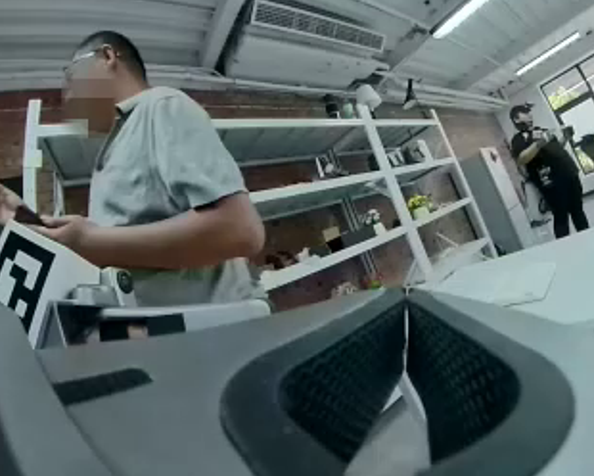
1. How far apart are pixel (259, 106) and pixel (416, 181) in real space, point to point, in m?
1.84 m.
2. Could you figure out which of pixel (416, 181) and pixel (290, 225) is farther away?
Pixel (416, 181).
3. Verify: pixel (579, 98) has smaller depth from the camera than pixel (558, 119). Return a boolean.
True
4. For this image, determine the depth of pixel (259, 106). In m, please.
2.41 m.
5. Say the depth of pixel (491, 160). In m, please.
2.87 m.
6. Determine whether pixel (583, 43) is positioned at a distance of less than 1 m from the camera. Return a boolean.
False
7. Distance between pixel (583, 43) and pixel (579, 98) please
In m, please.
1.09 m.
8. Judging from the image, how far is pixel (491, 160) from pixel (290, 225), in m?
2.54 m.
